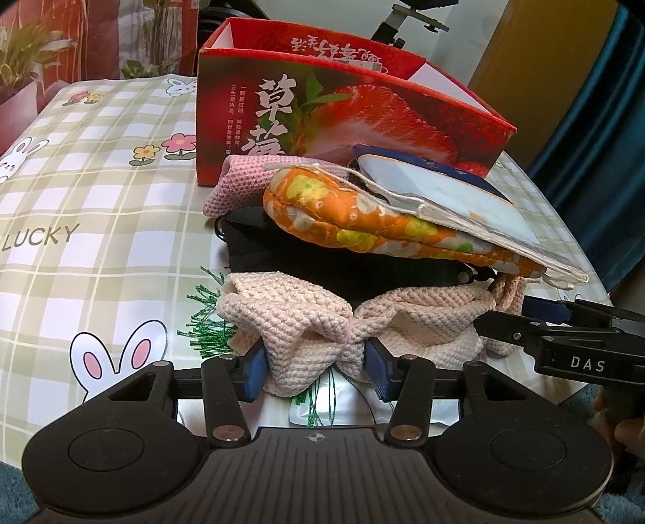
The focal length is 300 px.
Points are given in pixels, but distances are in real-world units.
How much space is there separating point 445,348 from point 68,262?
11.05 inches

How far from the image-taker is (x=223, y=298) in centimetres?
13.9

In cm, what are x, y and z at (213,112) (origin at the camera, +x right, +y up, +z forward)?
(-8.0, 12.4, 19.9)

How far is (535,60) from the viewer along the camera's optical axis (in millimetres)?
487

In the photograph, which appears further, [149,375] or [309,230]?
[309,230]

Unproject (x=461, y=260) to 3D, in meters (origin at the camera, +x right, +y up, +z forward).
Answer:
(0.077, 0.007, 0.149)

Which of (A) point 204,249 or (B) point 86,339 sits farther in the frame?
(A) point 204,249

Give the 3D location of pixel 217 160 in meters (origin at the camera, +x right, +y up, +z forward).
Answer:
(-0.087, 0.097, 0.236)

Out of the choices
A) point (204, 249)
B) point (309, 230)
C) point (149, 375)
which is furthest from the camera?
point (204, 249)

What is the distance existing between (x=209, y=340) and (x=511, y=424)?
16.9 cm

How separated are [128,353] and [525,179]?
2.259ft

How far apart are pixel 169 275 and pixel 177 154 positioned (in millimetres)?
156

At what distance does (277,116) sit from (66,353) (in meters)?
0.233

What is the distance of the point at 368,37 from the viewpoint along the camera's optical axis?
98.2 cm

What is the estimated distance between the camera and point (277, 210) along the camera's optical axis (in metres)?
0.132

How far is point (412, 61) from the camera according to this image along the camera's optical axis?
0.366 meters

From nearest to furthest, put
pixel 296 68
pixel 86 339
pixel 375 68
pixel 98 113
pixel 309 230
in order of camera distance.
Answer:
1. pixel 309 230
2. pixel 86 339
3. pixel 296 68
4. pixel 98 113
5. pixel 375 68

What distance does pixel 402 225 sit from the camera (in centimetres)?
12.9

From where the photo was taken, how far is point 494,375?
82 millimetres

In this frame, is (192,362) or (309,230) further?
(192,362)

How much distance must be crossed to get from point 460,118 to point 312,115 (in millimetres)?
138

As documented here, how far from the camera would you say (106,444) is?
46 mm

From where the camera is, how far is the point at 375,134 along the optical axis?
0.781 feet
